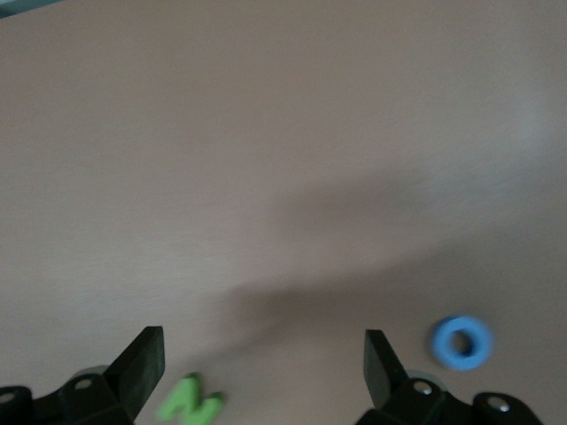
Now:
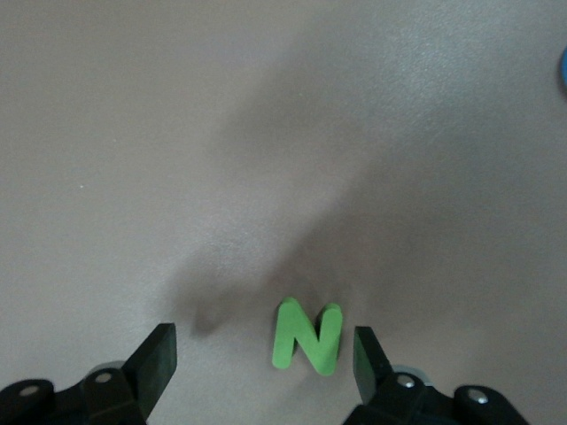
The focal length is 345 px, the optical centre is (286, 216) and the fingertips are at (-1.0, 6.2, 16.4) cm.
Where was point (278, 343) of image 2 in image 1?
[166, 402]
